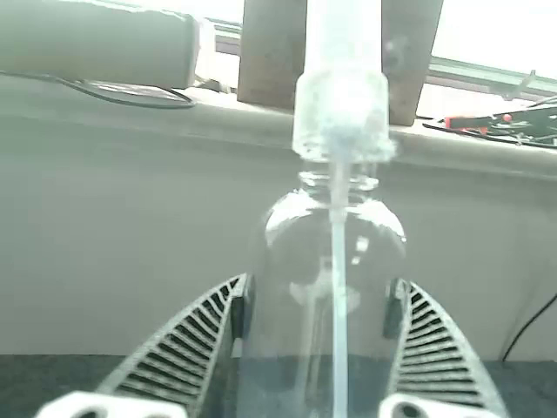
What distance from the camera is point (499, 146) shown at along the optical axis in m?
0.36

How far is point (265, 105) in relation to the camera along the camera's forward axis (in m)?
0.36

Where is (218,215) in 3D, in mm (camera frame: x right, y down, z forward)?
(-69, 6, 388)

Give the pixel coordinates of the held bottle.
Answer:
(331, 244)

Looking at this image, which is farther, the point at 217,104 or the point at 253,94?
the point at 253,94

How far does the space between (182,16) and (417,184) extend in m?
0.26

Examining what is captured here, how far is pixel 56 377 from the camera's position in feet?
1.25

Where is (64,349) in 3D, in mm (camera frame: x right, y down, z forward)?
(-233, 146, 409)

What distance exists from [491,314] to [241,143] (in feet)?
1.19

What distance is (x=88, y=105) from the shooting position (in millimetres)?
315

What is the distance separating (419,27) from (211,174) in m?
0.22

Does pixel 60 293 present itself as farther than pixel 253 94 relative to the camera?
Yes

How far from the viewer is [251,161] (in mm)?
372

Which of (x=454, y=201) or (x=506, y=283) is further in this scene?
(x=506, y=283)

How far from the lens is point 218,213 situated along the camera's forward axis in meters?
0.39

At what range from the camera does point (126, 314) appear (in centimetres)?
40.9

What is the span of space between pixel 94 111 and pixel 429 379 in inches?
12.70

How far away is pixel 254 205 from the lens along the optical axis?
389 millimetres
